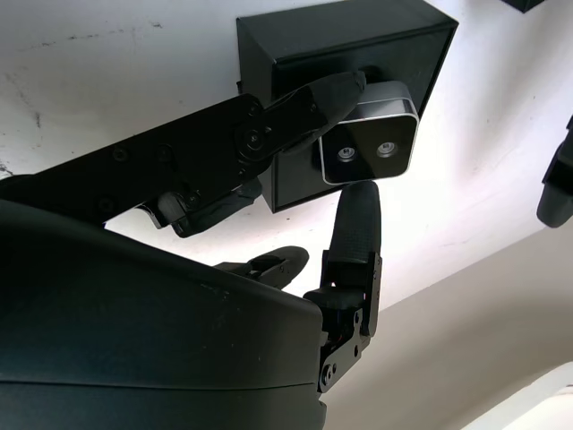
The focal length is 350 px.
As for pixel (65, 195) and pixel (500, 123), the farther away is pixel (500, 123).
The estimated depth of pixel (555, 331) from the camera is 89.3 cm.
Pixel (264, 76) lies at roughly 13.1 cm from the camera.
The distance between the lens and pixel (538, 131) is 36.5 cm.
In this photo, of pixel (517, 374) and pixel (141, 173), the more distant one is pixel (517, 374).
